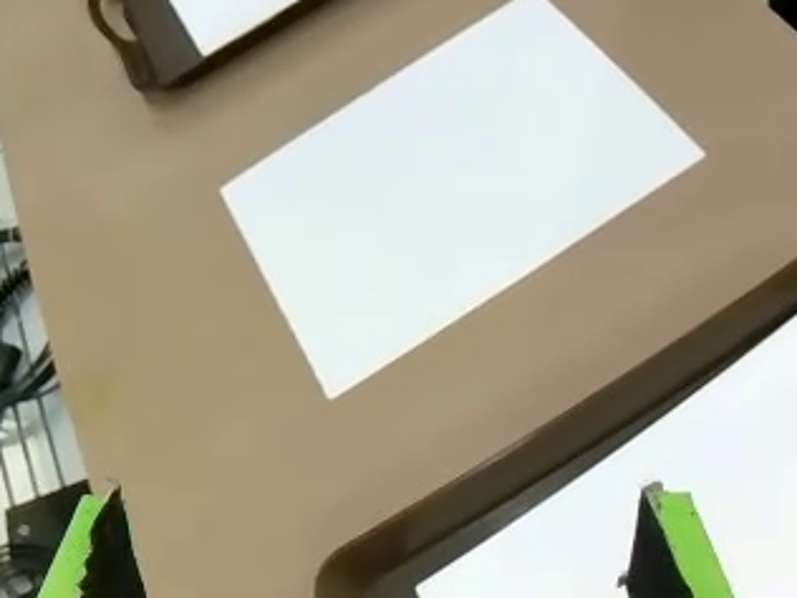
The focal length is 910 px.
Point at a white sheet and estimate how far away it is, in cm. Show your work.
Position in the image: (508, 142)
Endpoints: (274, 294), (621, 72)
Size in the image = √((621 - 274)² + (294 - 72)²) = 412 px
True size ≈ 29.4 cm
Depth = focal length × true size / size in the image = 910 × 29.4 / 412 = 64.9 cm
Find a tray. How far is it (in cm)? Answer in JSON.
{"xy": [132, 13], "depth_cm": 84.8}
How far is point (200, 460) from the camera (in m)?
0.590
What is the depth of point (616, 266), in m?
0.563
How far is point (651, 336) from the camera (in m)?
0.532
